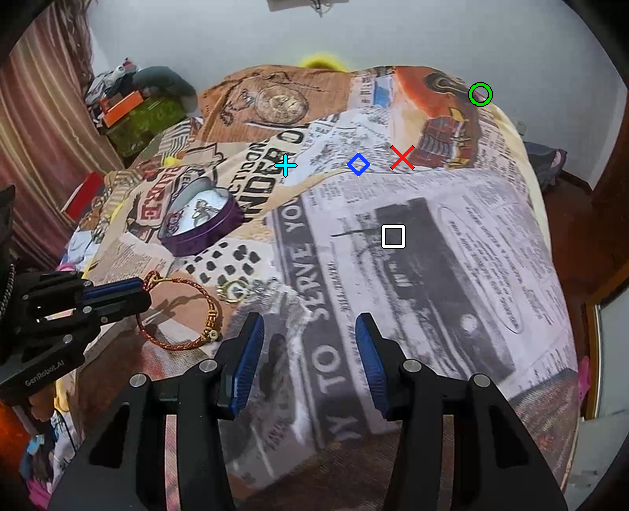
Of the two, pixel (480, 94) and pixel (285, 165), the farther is pixel (480, 94).
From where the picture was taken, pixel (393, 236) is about 7.4 in away.
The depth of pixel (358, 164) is 9.5 in.
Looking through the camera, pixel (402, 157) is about 11.3 in away.
